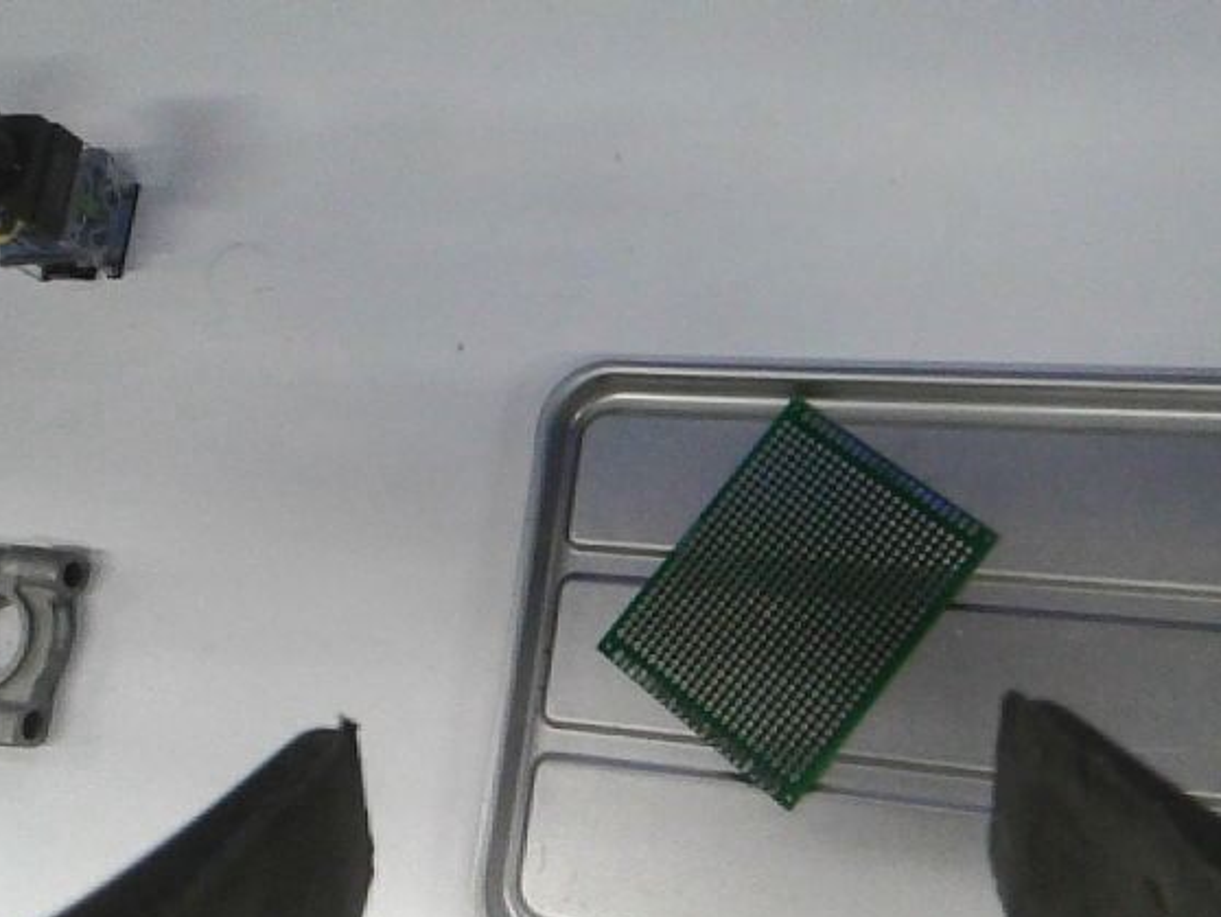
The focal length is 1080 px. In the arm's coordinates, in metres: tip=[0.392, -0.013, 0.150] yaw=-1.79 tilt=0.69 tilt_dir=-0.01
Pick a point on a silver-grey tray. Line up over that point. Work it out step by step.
Silver-grey tray: pixel (1169, 589)
Going straight down, the gripper lands at: (785, 826)
Offset right in the picture ≈ 0.087 m
Offset up in the picture ≈ 0.049 m
Picture right, in the arm's axes = (cos(yaw), sin(yaw)) = (cos(-1.79), sin(-1.79)) = (-0.217, -0.976)
Picture up, in the arm's axes = (-sin(yaw), cos(yaw)) = (0.976, -0.217)
Move = offset right × picture right + offset up × picture up = 0.087 × (-0.217, -0.976) + 0.049 × (0.976, -0.217) = (0.029, -0.096) m
Target = tip + move = (0.392, -0.013) + (0.029, -0.096) = (0.421, -0.109) m
Distance to move = √(0.029² + (-0.096)²) = 0.100 m
Lined up to begin with (within 0.02 m)? 0.100 ≥ 0.02, so no
